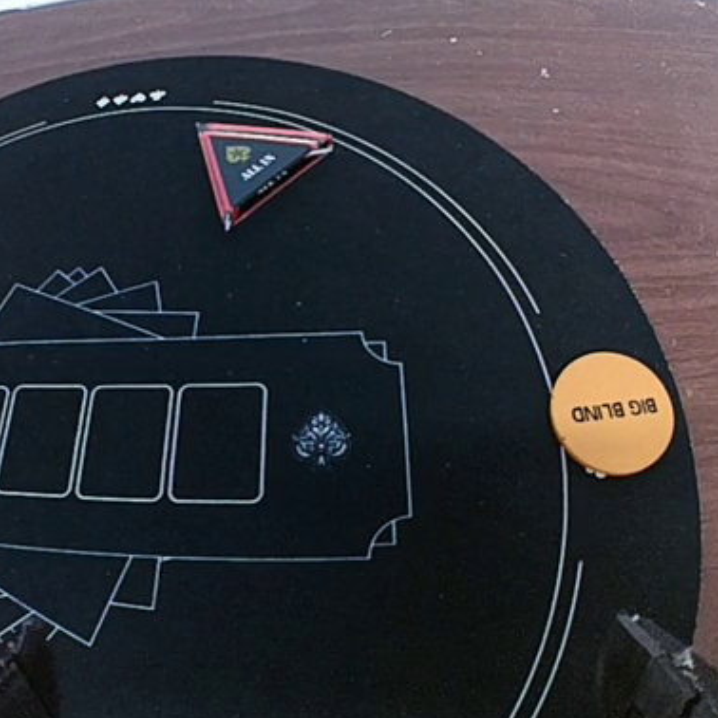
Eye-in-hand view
How far forward of the tool tip is the orange Big Blind button, along the tool axis?
Answer: 124 mm
From the jaws, how far left or right is the orange Big Blind button?
Answer: 102 mm right
What's the camera's distance to the red triangle marker?
Answer: 290 mm
For alignment with the red triangle marker, what lateral step should the arm take?
Answer: 35 mm left
How far do you have to raise or lower the gripper, in its own frame, to point straight at the red triangle marker?
Answer: 41 mm up
